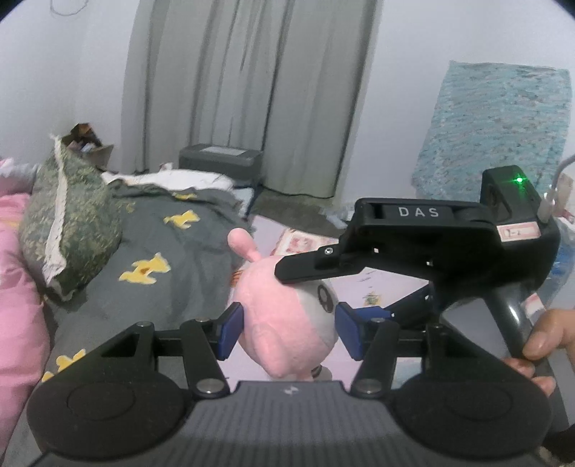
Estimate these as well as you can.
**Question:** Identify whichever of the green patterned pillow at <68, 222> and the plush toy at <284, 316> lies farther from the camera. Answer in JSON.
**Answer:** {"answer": "green patterned pillow"}

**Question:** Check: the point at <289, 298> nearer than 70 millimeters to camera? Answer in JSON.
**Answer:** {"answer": false}

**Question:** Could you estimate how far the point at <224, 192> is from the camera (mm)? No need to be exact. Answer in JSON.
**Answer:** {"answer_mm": 661}

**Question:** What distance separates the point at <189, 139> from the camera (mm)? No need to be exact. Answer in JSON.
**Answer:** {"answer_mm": 2237}

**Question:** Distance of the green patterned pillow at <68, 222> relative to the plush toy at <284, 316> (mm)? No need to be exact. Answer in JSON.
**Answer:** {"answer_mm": 417}

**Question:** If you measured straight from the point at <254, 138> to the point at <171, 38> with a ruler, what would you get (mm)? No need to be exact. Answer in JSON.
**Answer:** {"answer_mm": 1392}

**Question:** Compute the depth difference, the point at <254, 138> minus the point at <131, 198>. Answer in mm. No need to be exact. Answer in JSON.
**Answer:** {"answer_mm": 1532}

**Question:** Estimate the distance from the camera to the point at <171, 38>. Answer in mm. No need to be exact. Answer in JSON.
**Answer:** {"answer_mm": 1808}

